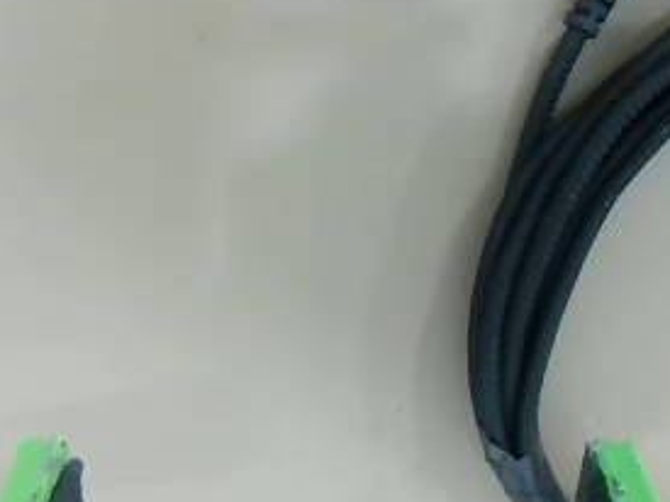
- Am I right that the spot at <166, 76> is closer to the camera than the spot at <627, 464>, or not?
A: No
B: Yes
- A: No
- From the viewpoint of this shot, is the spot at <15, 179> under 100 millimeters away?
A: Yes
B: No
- B: No
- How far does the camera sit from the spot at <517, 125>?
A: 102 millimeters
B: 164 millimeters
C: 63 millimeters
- B: 164 millimeters
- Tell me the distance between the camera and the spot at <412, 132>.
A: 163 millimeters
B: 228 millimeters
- A: 163 millimeters
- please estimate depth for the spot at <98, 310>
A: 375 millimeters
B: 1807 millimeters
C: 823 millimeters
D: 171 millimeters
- D: 171 millimeters
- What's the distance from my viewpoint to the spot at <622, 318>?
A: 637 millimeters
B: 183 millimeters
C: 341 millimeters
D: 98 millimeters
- B: 183 millimeters
